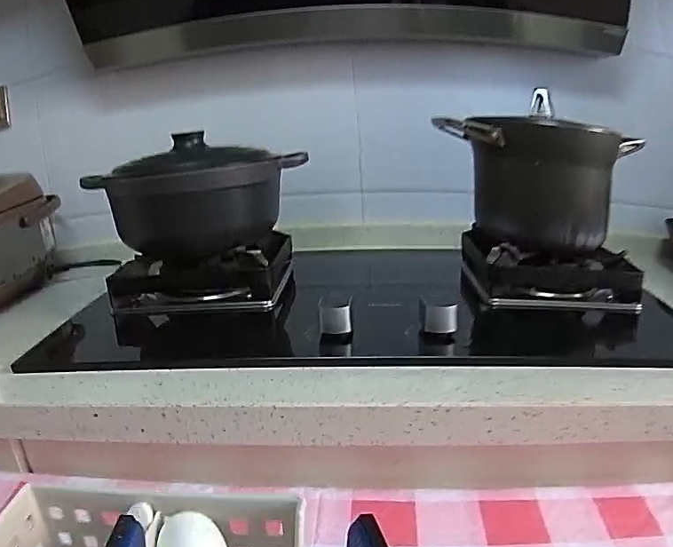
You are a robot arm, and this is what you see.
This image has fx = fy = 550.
Query: Can you tell how far the point at [29, 201] is from the camera (cm)?
Result: about 82.0 cm
Query: Which one's nearer, the point at [428, 465] or the point at [116, 11]?
Result: the point at [428, 465]
Query: how far the point at [35, 77] from the point at [94, 292]
In cm, please.
Result: about 50.8 cm
Query: Please tell me the depth of the point at [35, 77] as seen from the camera. In cm, please.
Result: about 93.7 cm
Query: how far away is the point at [61, 33] from the camera in this shot
In cm, please.
Result: about 91.4 cm
Query: camera to the point at [94, 292] longer than camera to the point at [346, 243]? Answer yes or no.
Result: no
Query: How far off is the point at [61, 33] from the point at [428, 465] (cm)?
Result: about 100.1 cm
Query: distance from the point at [116, 11] to the point at [29, 201] (cm)?
Result: about 35.3 cm
